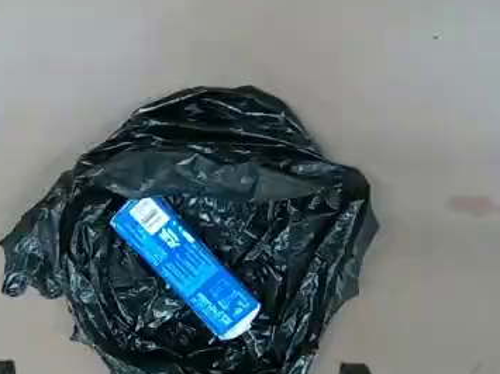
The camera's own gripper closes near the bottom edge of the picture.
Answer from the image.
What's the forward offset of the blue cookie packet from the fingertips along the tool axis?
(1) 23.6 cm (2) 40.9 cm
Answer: (2)
